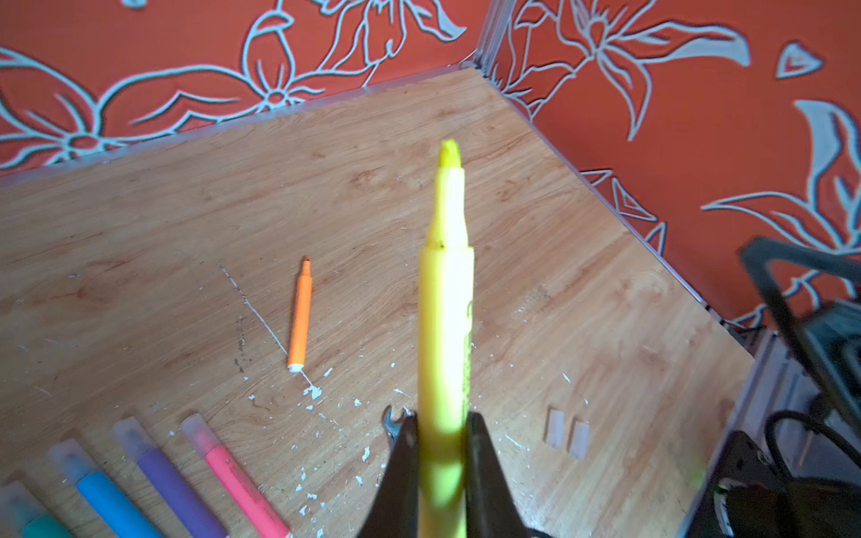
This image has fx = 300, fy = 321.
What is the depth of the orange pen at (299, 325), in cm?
31.3
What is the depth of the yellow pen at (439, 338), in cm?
8.1
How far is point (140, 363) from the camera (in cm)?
28.5
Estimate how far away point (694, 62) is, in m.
0.442
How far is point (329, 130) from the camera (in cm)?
47.1
